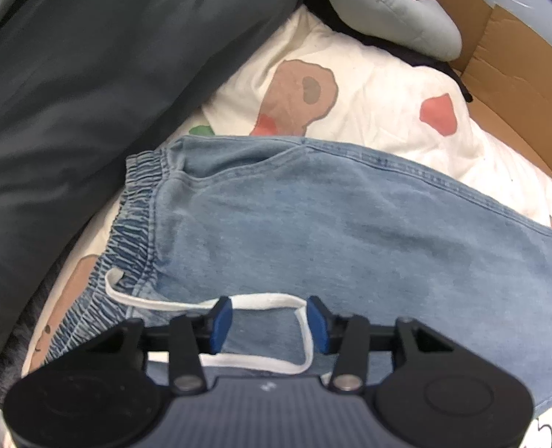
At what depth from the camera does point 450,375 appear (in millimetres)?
53

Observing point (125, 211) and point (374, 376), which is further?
point (125, 211)

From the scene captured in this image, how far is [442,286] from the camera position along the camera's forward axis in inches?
7.67

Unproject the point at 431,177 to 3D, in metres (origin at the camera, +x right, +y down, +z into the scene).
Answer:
(0.151, -0.046, 0.230)

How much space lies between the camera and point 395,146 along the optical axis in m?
0.243

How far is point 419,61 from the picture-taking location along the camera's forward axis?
0.262 m

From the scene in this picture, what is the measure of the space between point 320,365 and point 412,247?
11.8 centimetres

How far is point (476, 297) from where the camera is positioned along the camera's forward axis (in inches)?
7.66

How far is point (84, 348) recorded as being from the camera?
63 mm

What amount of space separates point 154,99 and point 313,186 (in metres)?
0.168

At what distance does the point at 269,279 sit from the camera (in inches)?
7.42

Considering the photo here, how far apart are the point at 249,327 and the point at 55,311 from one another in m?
0.200

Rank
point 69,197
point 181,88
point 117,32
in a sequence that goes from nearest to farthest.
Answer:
1. point 117,32
2. point 69,197
3. point 181,88

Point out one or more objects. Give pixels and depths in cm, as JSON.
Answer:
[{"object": "bed", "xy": [380, 101], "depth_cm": 24.5}]

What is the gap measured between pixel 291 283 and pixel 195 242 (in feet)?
0.248

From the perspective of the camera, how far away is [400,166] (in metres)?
0.230

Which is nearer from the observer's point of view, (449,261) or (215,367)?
(215,367)

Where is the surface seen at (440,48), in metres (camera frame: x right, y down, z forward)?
(0.212, -0.228, 0.246)
